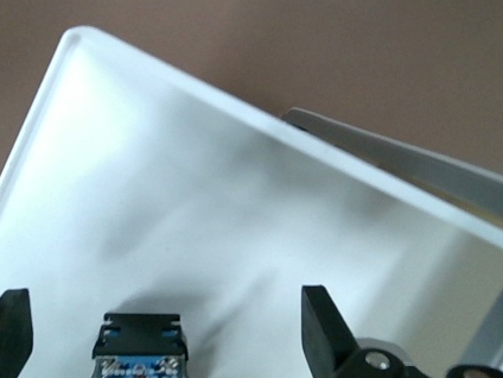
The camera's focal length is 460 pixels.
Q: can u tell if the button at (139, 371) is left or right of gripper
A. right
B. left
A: B.
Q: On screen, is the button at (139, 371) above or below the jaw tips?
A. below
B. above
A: A.
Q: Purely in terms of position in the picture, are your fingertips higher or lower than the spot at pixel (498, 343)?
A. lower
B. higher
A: B.
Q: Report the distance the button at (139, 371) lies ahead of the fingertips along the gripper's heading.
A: 8 mm.
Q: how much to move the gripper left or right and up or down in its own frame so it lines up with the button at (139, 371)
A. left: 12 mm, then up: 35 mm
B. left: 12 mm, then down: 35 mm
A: B.
